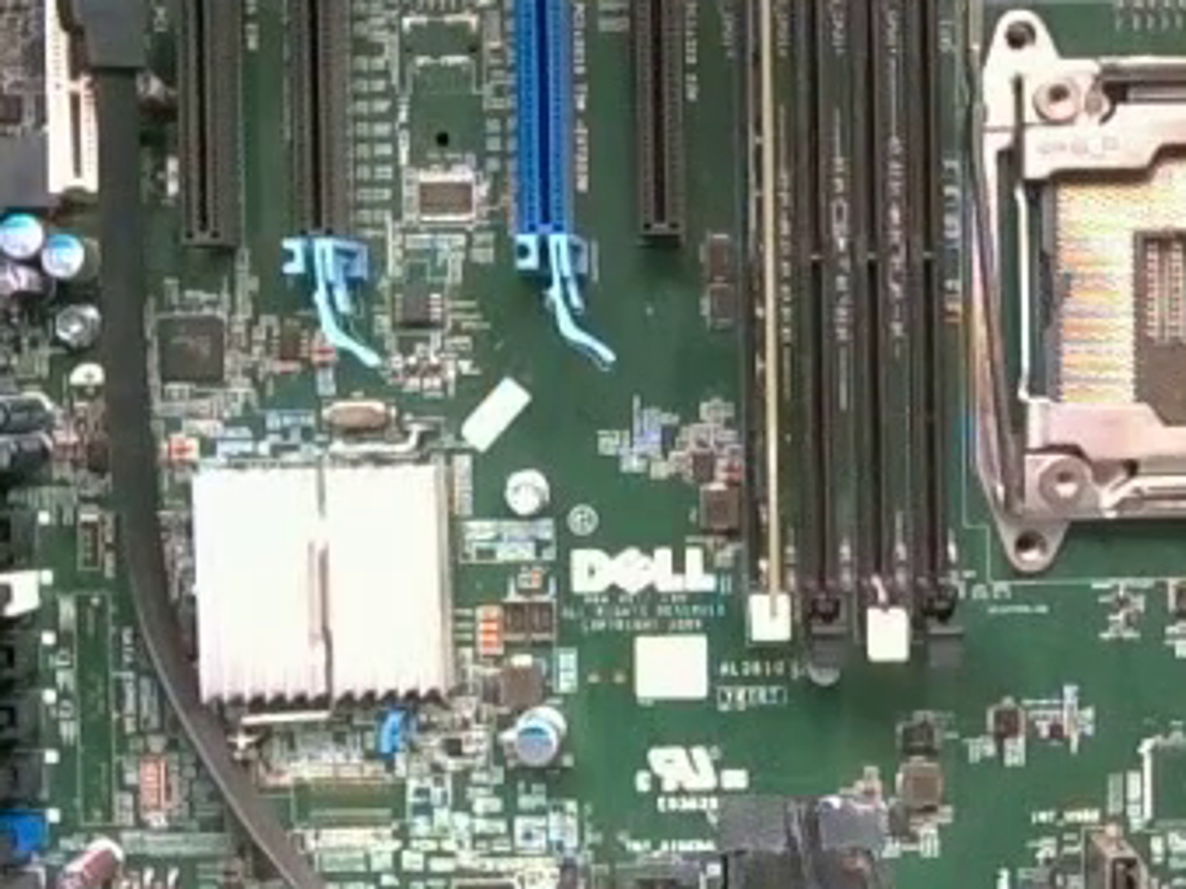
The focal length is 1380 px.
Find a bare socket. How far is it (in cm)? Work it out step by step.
Position in the image: (1173, 285)
Edges: (1171, 60), (1185, 515)
Size in the image = sqrt((1185 - 1171)**2 + (515 - 60)**2) = 455 px
Real size ~ 8.5 cm
Depth = focal length * real size / size in the image = 1380 * 8.5 / 455 = 25.8 cm
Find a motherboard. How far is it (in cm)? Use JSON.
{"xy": [655, 260], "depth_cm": 25.8}
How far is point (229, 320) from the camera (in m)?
0.26
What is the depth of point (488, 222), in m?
0.26
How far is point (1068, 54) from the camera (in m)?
0.26
